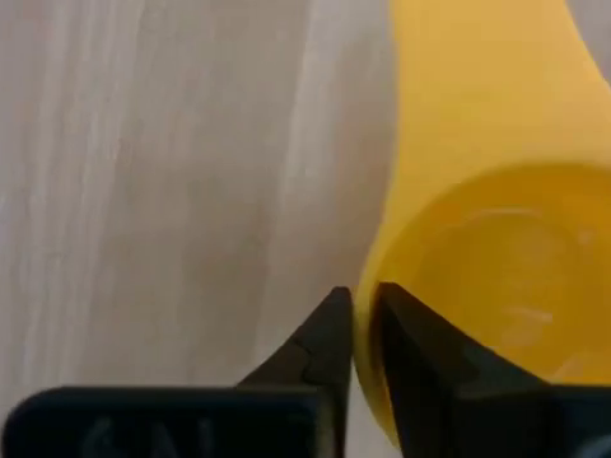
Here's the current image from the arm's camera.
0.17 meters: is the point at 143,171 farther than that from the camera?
no
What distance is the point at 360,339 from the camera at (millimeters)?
about 90 millimeters
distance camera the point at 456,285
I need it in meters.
about 0.104 meters
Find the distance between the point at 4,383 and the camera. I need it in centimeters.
about 10.3 centimeters
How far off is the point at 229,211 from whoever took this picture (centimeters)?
about 10.6 centimeters
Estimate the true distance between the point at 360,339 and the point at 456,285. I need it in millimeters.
about 32 millimeters
